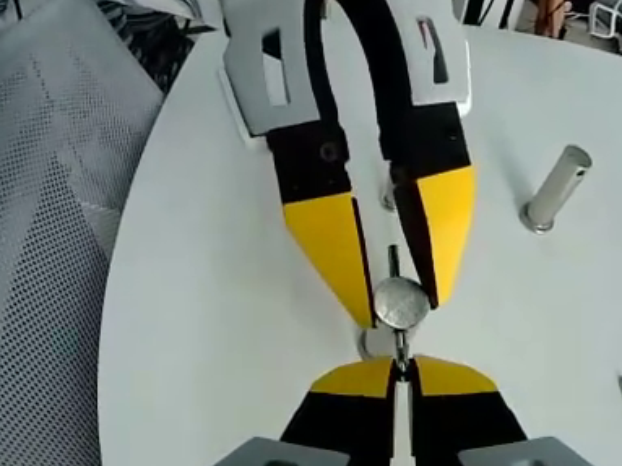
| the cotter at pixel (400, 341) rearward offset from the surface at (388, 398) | 34 millimetres |
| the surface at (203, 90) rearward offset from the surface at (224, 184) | 71 millimetres |
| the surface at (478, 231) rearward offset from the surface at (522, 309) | 32 millimetres |
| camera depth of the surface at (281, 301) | 186 millimetres |
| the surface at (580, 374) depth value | 140 millimetres |
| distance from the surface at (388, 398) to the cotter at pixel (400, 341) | 37 millimetres |
